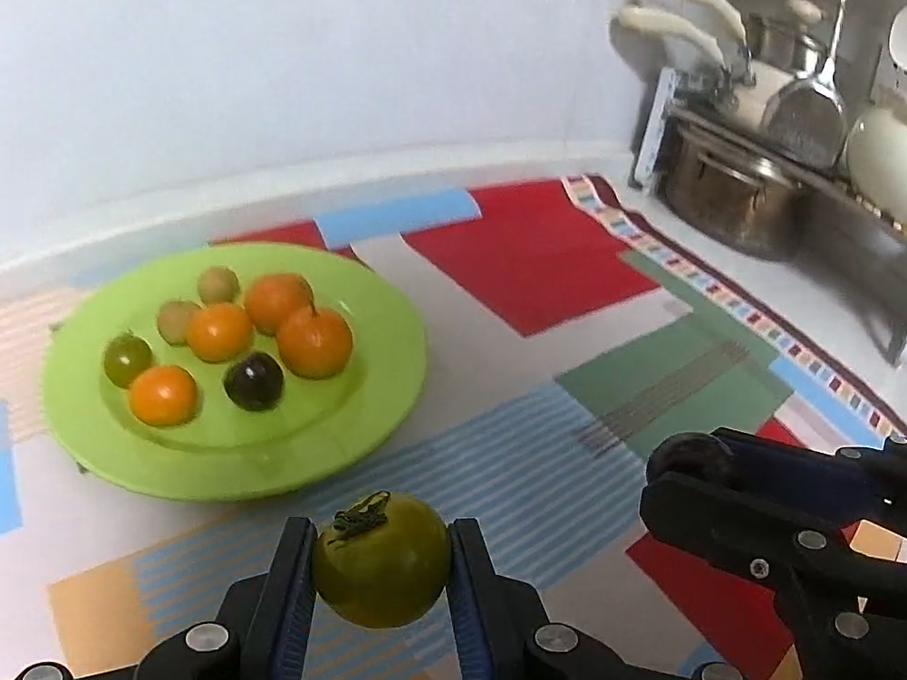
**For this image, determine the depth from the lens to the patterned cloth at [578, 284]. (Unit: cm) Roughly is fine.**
about 42 cm

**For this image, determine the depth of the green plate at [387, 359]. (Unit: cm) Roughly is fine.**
about 31 cm

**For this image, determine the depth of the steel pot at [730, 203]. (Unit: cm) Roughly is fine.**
about 50 cm

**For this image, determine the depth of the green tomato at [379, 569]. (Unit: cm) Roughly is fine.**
about 11 cm

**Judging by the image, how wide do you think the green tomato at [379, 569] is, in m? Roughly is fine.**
about 0.03 m

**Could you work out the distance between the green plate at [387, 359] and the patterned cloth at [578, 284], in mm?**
about 200 mm

